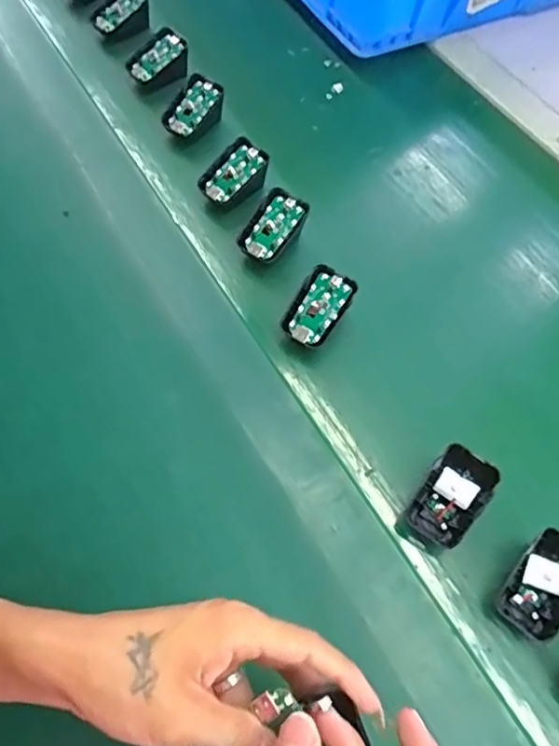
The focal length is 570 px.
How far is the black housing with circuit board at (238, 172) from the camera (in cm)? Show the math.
Edge pixels: (261, 149), (211, 203)
Real size ≈ 7.3 cm
Size in pixels = sqrt((261 - 211)^2 + (203 - 149)^2) = 74 px
Depth = focal length * real size / size in pixels = 570 * 7.3 / 74 = 56.2 cm
